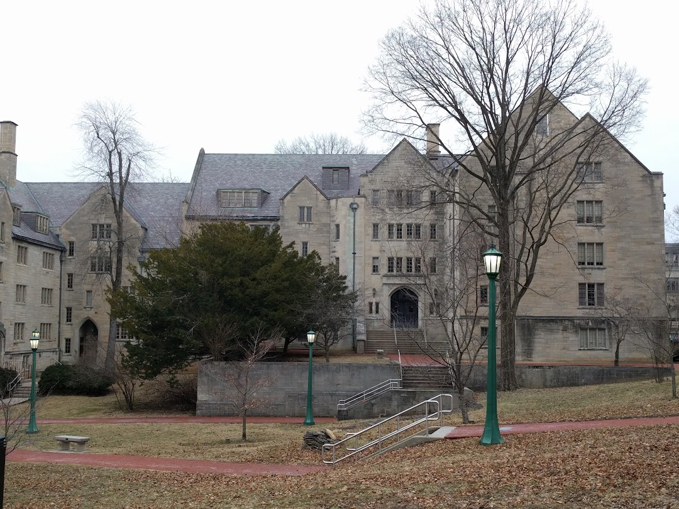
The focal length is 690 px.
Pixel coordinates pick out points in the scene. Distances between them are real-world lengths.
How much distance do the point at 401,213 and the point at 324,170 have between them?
12.7m

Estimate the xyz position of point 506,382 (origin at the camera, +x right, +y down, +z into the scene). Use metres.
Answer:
(7.98, 6.12, 32.94)

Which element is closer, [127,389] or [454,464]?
[454,464]

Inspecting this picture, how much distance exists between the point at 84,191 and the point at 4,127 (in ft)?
28.1

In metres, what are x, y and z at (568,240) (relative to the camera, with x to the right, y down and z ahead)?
(13.92, -0.82, 41.84)

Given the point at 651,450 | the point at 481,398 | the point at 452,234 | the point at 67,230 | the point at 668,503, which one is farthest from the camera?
the point at 67,230

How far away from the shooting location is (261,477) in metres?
15.2

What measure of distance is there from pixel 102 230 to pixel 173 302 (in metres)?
17.0

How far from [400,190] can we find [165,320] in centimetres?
1527

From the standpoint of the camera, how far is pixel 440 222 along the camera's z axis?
46.3 m

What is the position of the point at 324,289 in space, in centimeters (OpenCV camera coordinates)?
(-84, 191, 3766)

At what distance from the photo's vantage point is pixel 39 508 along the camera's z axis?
12.8 metres

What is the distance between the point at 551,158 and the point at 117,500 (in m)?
30.0

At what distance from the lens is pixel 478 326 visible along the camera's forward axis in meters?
42.5

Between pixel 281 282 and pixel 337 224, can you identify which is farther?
pixel 337 224

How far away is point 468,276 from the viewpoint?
82.0 ft

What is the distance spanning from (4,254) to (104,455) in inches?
1003

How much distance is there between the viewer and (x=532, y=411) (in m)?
23.8

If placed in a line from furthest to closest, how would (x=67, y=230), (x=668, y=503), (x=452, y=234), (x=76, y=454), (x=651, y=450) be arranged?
1. (x=67, y=230)
2. (x=452, y=234)
3. (x=76, y=454)
4. (x=651, y=450)
5. (x=668, y=503)

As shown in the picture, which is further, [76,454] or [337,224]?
[337,224]

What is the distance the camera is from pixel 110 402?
118 ft

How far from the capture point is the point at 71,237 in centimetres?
4941

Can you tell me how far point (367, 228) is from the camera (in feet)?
153
